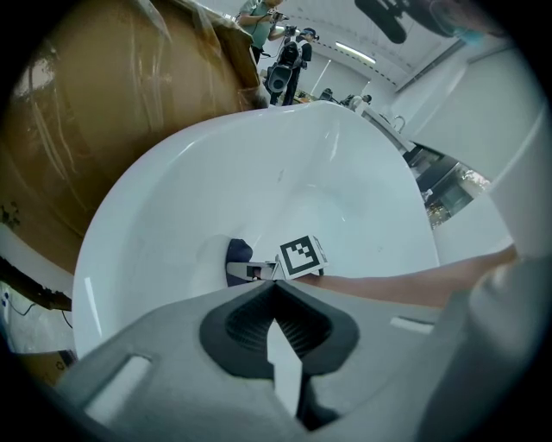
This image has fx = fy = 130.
Let me know the depth of the bathtub seen at (345,191). A rough figure will do.
Answer: I'd estimate 79 centimetres.
